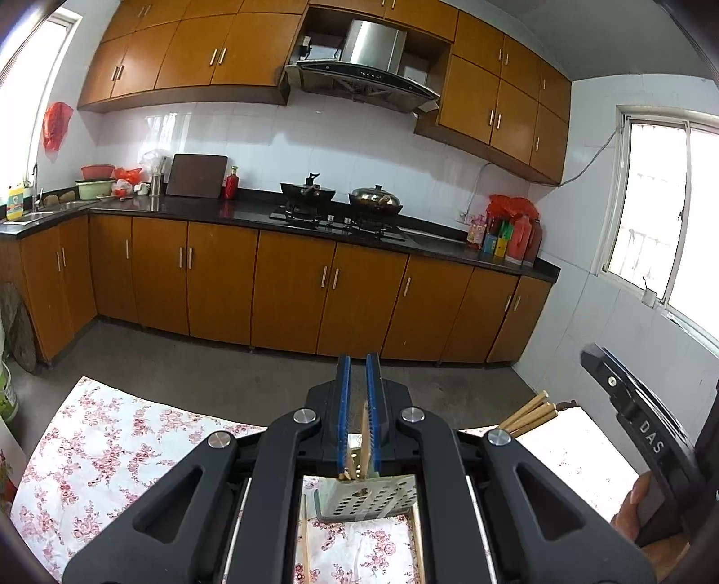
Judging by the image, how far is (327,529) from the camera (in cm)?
24.2

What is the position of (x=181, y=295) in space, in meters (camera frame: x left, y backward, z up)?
(0.917, -1.225, -0.018)

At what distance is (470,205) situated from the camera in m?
1.844

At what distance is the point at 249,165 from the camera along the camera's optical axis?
1.524 meters

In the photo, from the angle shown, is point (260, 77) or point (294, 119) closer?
point (260, 77)

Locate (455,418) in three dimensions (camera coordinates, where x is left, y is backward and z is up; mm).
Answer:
(-511, -1292, -665)

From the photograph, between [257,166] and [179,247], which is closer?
[179,247]

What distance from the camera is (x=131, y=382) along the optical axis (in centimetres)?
92.9

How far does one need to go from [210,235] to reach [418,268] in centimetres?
103.1

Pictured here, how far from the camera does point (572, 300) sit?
1.404 meters

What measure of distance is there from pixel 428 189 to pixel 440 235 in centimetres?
33.4

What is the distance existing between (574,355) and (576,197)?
1.052m

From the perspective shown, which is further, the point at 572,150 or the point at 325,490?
the point at 572,150

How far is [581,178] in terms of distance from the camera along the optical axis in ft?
4.311

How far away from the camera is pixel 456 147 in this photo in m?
1.645

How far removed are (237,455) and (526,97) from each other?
210.7 cm

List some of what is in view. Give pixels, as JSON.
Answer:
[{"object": "stick", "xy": [365, 443]}]

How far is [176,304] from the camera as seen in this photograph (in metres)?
1.239
